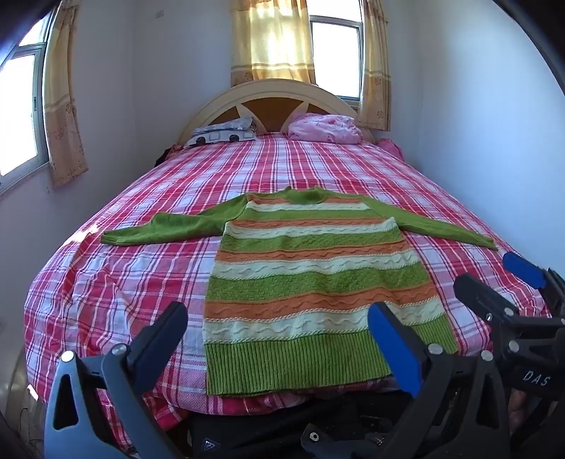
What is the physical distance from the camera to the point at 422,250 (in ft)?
1.290

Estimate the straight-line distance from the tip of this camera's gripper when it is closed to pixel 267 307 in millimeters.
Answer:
191

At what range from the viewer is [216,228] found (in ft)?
1.549

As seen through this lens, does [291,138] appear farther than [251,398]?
Yes

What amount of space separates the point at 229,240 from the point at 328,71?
2038 millimetres

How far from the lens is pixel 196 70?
4.858ft

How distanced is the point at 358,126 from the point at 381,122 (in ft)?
0.744

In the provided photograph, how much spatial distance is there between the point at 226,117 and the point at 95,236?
1.681 metres

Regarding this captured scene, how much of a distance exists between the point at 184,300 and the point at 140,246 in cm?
22.8

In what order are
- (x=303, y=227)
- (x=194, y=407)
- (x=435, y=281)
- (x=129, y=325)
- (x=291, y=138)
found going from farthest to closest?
1. (x=291, y=138)
2. (x=303, y=227)
3. (x=435, y=281)
4. (x=129, y=325)
5. (x=194, y=407)

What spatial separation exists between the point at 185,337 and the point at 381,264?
35.1 centimetres

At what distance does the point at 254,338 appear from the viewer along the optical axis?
269 millimetres

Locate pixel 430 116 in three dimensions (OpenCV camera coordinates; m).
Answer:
(1.561, -1.254, 1.498)

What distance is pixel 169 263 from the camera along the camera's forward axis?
15.61 inches

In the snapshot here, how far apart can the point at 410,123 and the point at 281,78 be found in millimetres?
1386

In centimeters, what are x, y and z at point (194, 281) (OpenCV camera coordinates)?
(-14.3, 7.3, 35.6)

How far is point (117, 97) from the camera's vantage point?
1.251 m

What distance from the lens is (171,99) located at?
1622 millimetres

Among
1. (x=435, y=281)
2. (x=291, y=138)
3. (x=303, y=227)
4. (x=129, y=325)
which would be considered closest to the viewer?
(x=129, y=325)

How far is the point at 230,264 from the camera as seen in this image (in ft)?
1.250

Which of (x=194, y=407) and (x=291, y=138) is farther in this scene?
(x=291, y=138)

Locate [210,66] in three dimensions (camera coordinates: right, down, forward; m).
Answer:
(-0.614, -1.636, 1.474)

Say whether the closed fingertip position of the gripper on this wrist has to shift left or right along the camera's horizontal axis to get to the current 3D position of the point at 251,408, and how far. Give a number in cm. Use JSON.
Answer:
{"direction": "left", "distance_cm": 3.0}

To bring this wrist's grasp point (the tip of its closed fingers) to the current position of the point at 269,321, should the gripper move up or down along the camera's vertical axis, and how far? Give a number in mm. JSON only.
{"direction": "down", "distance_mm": 79}

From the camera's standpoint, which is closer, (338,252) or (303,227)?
(338,252)

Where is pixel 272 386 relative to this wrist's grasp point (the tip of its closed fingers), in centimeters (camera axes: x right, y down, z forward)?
(-0.4, 13.8, 8.2)

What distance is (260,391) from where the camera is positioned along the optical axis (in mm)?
212
